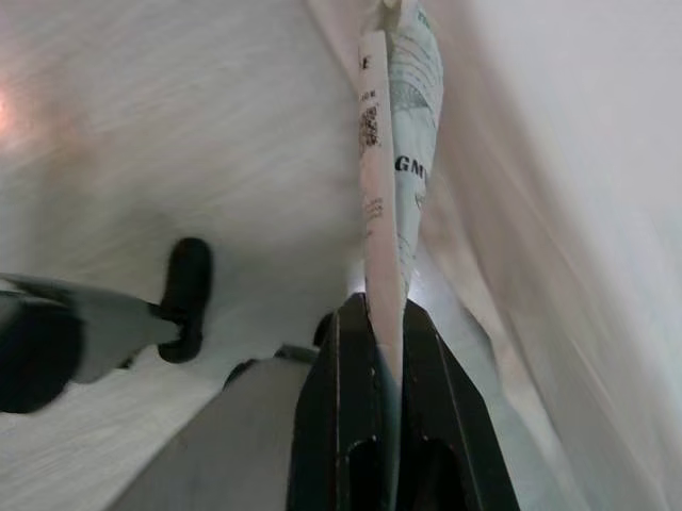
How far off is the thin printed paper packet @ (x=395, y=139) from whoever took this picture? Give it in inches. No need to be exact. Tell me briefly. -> Maybe 4 in.
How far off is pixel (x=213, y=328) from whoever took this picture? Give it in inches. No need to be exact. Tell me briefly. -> Maybe 27 in.
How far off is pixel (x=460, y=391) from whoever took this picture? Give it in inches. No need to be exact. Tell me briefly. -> Maybe 3 in.
